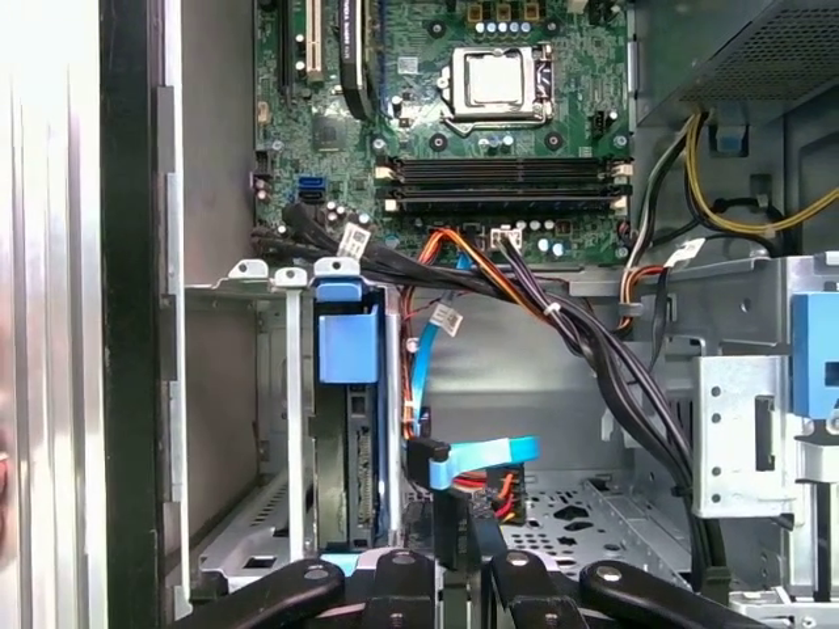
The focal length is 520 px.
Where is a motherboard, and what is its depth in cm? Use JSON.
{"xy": [412, 117], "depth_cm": 33.8}
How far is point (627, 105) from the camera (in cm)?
33.7
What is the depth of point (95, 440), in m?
0.36
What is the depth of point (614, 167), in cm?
32.2
